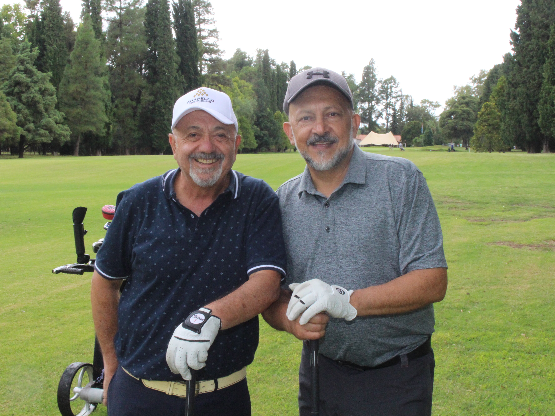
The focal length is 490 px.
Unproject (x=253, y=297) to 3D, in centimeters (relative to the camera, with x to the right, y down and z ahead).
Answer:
(-11, 41, 223)

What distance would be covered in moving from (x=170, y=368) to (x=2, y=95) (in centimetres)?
5418

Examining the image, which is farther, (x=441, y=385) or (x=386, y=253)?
(x=441, y=385)

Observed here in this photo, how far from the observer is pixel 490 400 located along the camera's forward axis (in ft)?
13.1

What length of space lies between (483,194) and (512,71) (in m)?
33.5

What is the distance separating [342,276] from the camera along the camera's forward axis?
2.36 m

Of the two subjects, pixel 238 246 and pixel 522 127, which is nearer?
pixel 238 246

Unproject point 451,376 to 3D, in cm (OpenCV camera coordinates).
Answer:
(157, 152, 440)

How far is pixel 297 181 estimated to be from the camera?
109 inches

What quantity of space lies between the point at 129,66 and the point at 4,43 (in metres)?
17.6

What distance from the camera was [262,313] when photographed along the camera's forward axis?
8.15 ft

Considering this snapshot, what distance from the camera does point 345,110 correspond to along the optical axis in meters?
2.64

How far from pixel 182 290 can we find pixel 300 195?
80 cm

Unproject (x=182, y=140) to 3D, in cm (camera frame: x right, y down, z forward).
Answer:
(-50, -36, 257)

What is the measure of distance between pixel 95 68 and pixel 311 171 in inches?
2344

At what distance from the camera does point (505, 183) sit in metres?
20.8

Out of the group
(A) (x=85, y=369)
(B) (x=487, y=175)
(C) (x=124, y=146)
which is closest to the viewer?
(A) (x=85, y=369)

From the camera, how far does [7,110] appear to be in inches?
1892

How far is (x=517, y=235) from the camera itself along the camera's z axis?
1072cm

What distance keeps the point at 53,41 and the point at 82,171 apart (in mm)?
34433

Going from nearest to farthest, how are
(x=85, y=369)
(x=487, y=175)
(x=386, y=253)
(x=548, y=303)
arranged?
(x=386, y=253), (x=85, y=369), (x=548, y=303), (x=487, y=175)

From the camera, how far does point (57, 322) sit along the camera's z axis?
591 centimetres

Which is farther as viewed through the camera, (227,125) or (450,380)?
(450,380)
